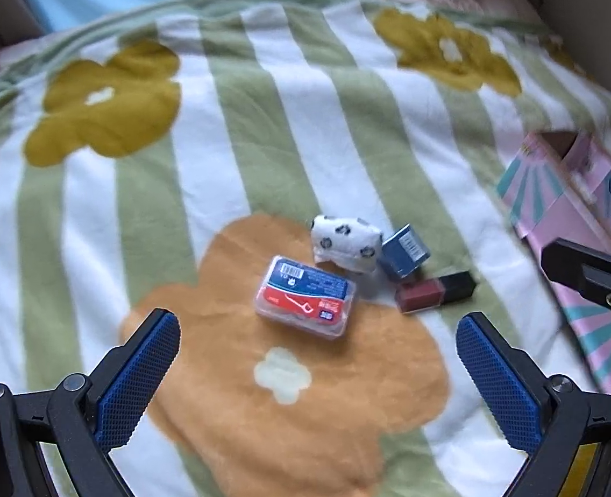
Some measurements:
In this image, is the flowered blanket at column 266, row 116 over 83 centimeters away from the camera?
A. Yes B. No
B.
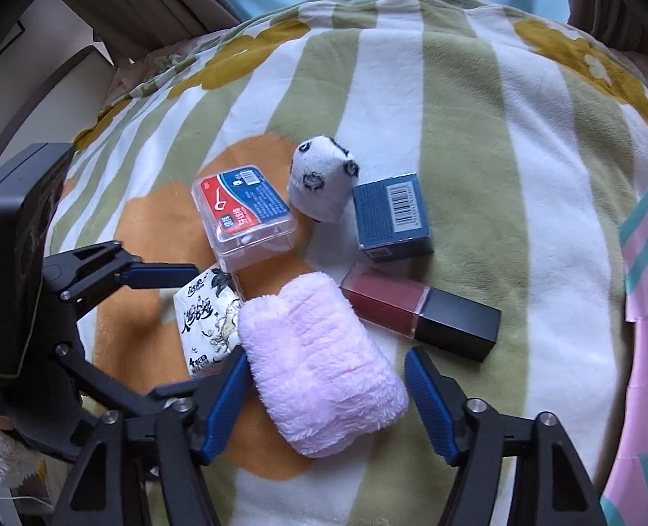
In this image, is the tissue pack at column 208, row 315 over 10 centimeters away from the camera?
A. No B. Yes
B.
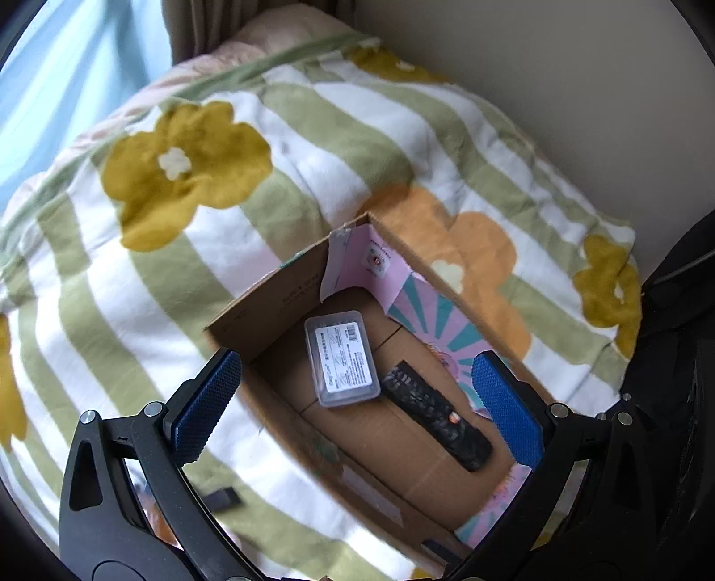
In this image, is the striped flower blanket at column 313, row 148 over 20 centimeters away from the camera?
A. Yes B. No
A.
